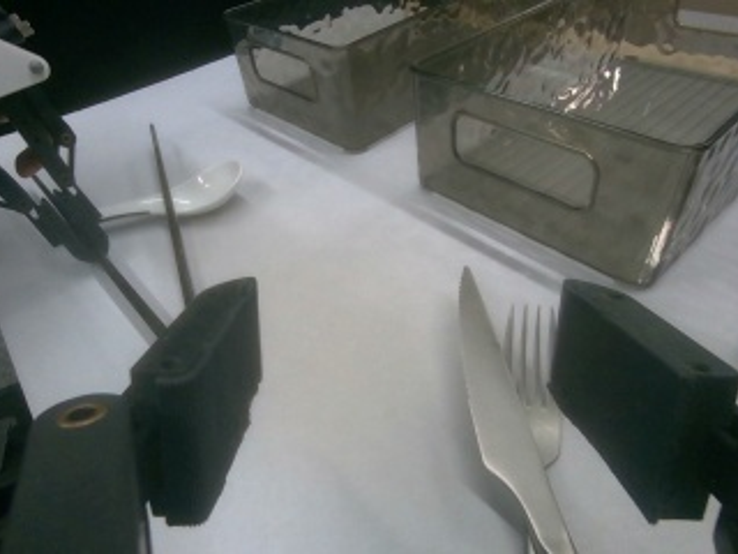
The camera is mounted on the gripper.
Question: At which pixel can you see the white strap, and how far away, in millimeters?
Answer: Not in frame

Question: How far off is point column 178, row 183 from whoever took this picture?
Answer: 360 mm

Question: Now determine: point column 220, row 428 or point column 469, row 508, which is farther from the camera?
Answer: Point column 469, row 508

